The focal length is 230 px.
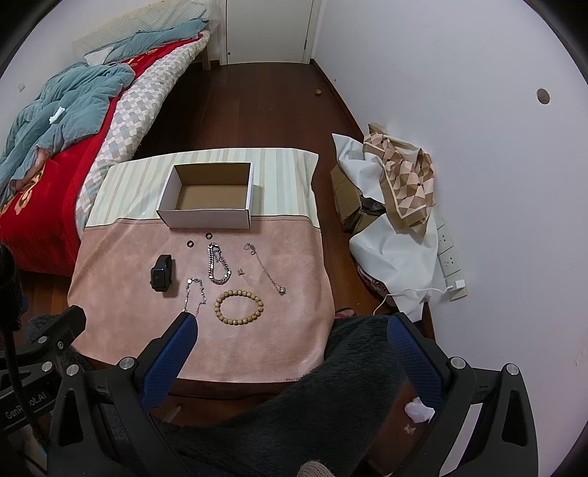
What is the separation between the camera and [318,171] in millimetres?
1148

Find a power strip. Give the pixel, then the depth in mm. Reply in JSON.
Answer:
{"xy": [450, 257], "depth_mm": 677}

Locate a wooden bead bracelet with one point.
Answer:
[239, 306]

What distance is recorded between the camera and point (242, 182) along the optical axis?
49.0 cm

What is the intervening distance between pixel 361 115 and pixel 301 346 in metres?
1.346

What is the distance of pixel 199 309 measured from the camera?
377 mm

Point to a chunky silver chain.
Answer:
[219,264]

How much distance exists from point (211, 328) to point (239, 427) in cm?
18.1

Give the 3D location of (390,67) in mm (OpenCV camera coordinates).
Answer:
(476, -886, 756)

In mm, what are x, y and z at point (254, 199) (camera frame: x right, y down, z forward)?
(-84, -109, 485)

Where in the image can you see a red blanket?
(44, 183)

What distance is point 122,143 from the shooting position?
526 millimetres

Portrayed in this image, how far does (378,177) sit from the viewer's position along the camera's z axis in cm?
87.6

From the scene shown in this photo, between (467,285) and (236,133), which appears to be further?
(236,133)

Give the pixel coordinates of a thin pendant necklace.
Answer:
(266,269)

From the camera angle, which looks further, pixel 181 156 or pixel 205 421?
pixel 205 421

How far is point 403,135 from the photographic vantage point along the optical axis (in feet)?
2.760

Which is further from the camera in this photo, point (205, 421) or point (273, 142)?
point (273, 142)

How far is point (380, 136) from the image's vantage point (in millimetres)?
874

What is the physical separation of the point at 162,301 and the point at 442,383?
43.8cm

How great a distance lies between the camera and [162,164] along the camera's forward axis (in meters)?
0.504

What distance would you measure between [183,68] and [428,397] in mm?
1549

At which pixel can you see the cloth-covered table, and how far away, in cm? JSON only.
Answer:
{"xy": [121, 264], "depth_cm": 38.5}
